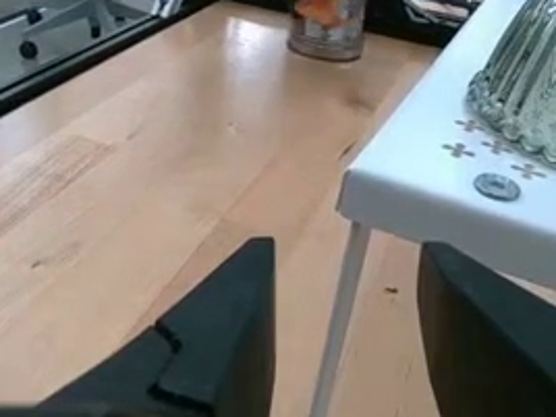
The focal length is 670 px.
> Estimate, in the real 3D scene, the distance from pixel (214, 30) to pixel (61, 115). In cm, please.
24.5 cm or so.
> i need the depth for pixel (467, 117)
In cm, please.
Somewhere near 17.1 cm.
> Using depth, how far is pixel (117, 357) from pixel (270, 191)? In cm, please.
~35.7 cm
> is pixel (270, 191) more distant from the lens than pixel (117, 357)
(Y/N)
Y
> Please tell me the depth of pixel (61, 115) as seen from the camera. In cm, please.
Estimated at 48.2 cm.
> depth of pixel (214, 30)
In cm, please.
I'd estimate 67.8 cm.
